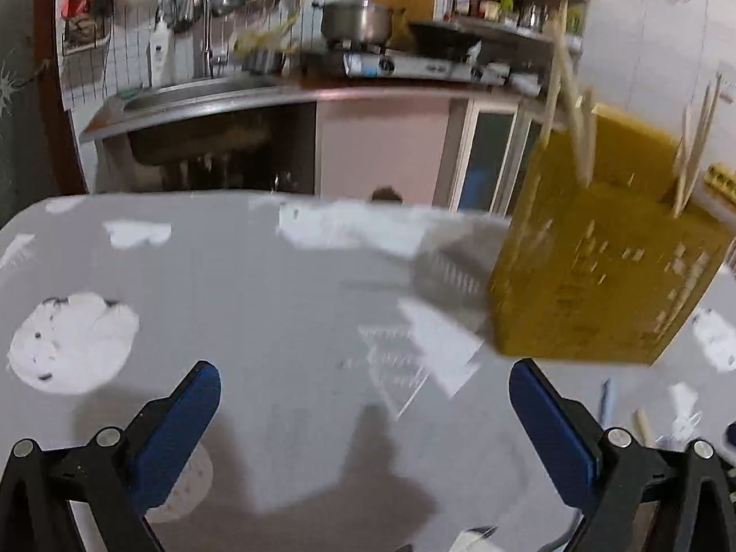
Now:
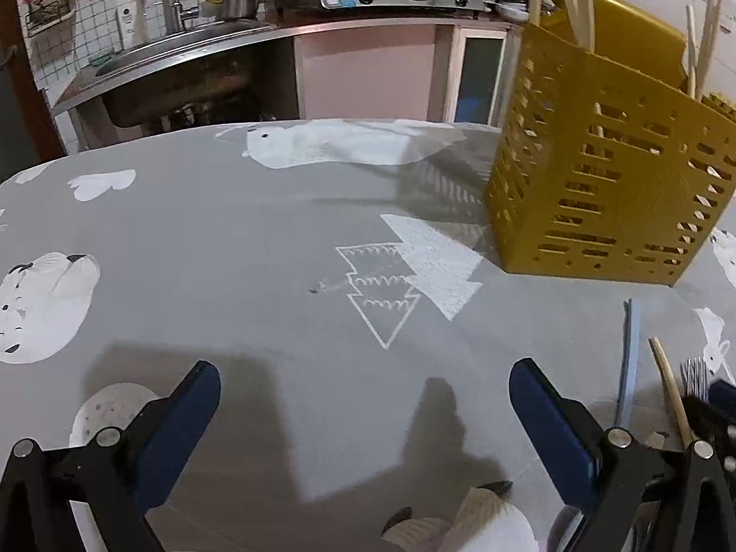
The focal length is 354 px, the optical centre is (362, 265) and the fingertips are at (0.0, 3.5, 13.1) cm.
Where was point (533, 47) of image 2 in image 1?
[542, 163]
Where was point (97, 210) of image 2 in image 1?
[133, 259]
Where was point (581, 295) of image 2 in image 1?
[565, 376]
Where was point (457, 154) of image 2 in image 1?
[465, 247]
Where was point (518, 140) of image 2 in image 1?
[521, 244]
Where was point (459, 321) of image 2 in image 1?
[460, 396]
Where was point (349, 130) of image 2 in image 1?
[371, 217]
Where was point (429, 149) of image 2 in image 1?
[441, 242]
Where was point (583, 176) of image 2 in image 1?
[574, 275]
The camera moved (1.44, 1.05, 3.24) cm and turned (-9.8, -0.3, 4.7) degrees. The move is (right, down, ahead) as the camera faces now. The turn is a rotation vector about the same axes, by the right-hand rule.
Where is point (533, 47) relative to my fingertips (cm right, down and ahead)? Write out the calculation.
Match in image 1: (542, 163)
Lens distortion: too large to triangulate
Depth by eye ~ 14.1 cm
Right of the camera ~ 8.8 cm
Down from the camera ~ -11.3 cm
Offset = (right, down, depth) - fingertips = (8.8, -11.3, 14.1) - (0.0, 3.5, 13.1) = (8.8, -14.8, 1.0) cm
Between the fingers? no
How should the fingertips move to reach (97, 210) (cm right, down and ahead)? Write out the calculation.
Match in image 1: (133, 259)
Lens distortion: too large to triangulate
Depth by eye ~ 21.8 cm
Right of the camera ~ -20.8 cm
Down from the camera ~ -4.3 cm
Offset = (right, down, depth) - fingertips = (-20.8, -4.3, 21.8) - (0.0, 3.5, 13.1) = (-20.8, -7.8, 8.7) cm
Between the fingers? no
